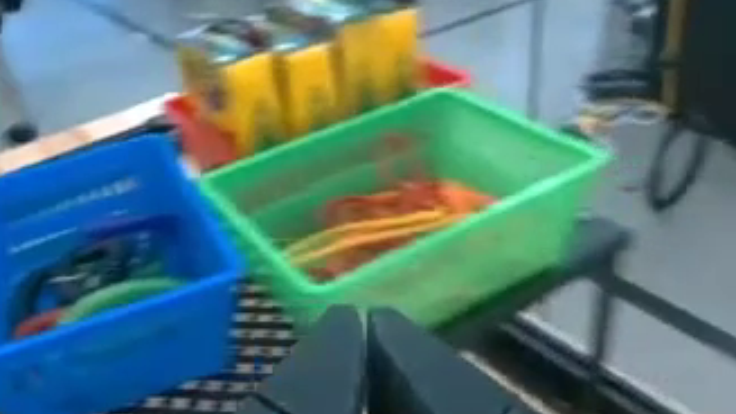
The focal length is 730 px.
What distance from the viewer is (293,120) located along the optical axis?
1.235ft

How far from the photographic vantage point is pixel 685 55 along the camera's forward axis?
2.36 metres

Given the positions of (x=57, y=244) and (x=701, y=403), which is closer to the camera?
(x=57, y=244)

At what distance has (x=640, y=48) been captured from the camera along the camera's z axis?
125.62 inches

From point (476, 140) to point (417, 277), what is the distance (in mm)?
123

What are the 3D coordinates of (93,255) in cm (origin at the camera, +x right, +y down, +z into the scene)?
(-13.8, 2.4, 35.4)

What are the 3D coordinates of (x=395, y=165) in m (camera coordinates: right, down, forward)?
(0.013, -0.022, 0.391)

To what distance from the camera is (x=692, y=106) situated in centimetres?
240.8

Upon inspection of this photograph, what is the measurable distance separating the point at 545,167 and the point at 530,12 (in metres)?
3.66

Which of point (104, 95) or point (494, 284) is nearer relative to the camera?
point (494, 284)

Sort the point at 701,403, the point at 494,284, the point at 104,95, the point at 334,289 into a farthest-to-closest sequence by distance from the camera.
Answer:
1. the point at 104,95
2. the point at 701,403
3. the point at 494,284
4. the point at 334,289

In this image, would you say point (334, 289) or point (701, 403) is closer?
point (334, 289)

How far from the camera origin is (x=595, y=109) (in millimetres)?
2732

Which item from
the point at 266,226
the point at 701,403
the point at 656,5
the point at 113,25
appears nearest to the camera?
the point at 266,226

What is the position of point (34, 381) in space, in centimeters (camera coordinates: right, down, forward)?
(-12.3, 6.4, 25.8)

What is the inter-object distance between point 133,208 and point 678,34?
90.20 inches

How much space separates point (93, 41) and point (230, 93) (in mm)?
4070

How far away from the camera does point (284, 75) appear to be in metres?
0.36

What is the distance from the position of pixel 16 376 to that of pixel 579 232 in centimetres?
26.5

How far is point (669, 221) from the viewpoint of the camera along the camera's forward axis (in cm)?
209.1

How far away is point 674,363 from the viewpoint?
1627mm

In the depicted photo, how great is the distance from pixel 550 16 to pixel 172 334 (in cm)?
368.2

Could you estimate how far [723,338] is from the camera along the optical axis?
66.13 inches
